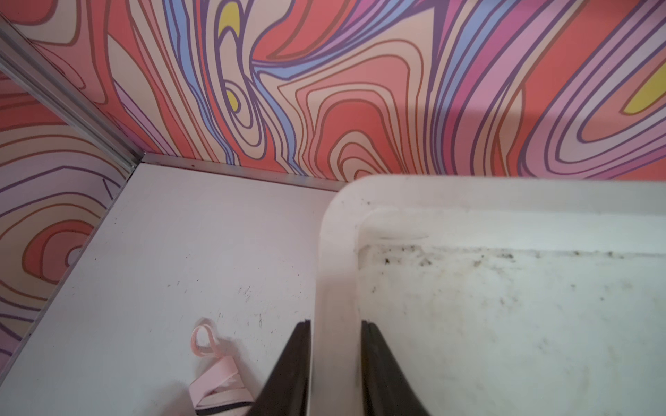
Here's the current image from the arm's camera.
Q: Find the depth of the surface at (140, 367). Give it in centimeters.
A: 30.2 centimetres
Q: How far is the surface at (367, 158) from the surface at (401, 37) (centimeters)?
A: 17.1 centimetres
Q: Depth reading at the surface at (95, 98) (centimeters)?
A: 37.6 centimetres
